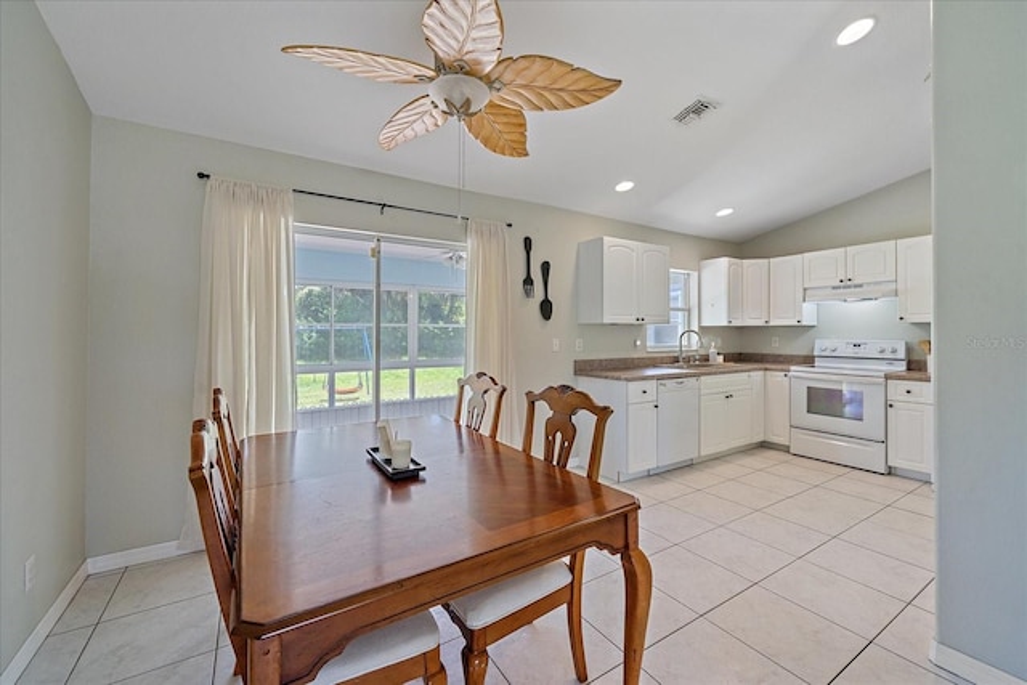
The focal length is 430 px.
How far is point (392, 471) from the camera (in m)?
1.604
